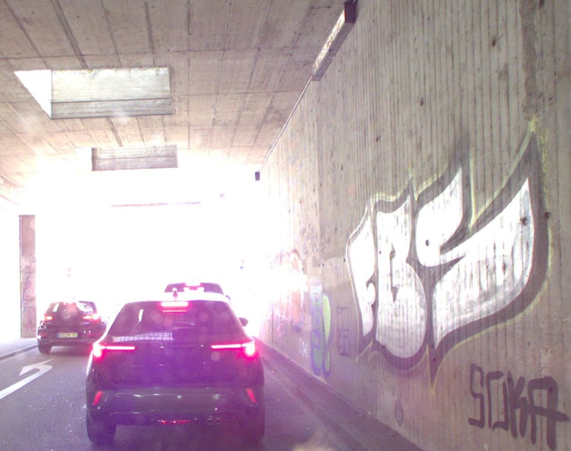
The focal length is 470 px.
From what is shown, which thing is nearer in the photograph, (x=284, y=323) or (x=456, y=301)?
(x=456, y=301)

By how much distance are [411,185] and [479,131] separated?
1026 millimetres

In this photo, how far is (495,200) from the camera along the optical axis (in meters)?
3.55

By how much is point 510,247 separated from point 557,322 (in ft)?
1.88

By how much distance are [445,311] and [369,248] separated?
1719mm

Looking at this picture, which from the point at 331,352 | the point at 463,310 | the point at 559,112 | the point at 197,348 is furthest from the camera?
the point at 331,352

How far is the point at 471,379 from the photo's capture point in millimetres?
3704

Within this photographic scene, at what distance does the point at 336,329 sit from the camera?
270 inches

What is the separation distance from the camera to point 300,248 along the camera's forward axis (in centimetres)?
905

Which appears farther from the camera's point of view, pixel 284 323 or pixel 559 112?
pixel 284 323

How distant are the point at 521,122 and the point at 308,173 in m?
5.26

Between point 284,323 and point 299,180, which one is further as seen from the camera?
point 284,323

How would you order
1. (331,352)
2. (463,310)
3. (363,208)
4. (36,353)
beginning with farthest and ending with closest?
(36,353)
(331,352)
(363,208)
(463,310)

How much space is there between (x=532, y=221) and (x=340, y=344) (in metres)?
3.89

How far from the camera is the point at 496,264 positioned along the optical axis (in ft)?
11.6

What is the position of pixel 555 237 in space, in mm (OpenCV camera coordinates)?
(1463, 97, 3031)

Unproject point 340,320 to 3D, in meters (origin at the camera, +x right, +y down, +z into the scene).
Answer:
(0.69, 1.30, 6.67)

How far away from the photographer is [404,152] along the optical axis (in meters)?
4.94

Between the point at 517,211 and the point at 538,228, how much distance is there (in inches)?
8.0

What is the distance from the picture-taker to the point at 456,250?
13.1 ft

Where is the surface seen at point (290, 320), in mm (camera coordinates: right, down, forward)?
(41, 1942, 9836)

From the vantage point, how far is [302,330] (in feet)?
28.7

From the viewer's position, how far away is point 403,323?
481 centimetres
